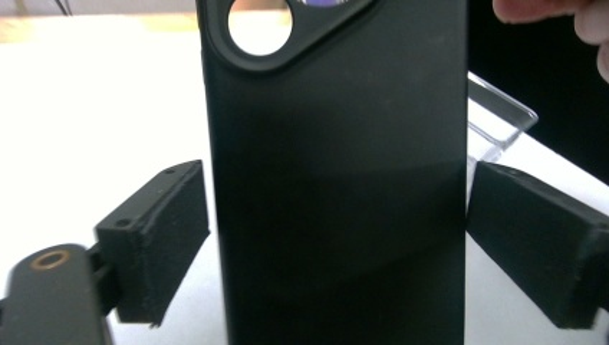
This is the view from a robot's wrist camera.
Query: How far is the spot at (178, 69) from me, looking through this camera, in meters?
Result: 0.320
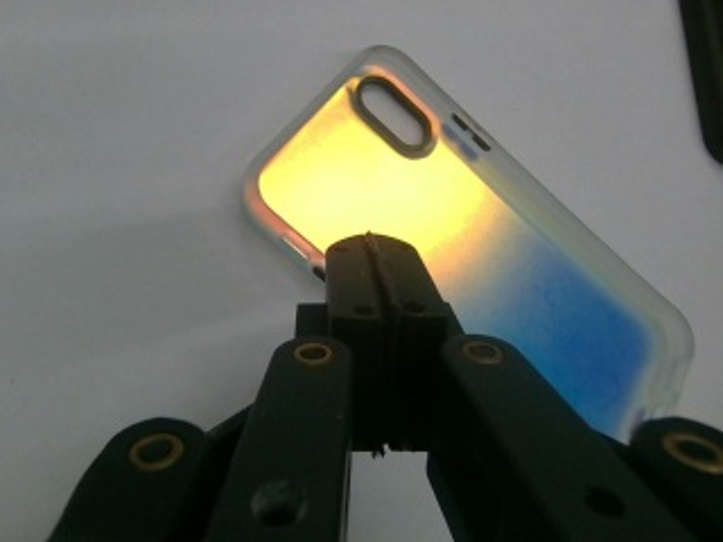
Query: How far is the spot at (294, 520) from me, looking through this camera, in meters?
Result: 0.047
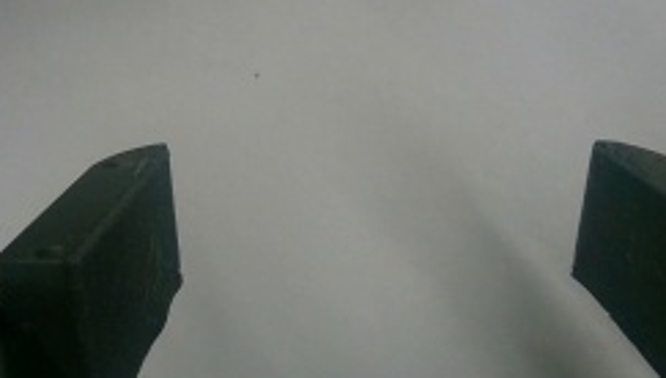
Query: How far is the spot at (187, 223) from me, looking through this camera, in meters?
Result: 0.170
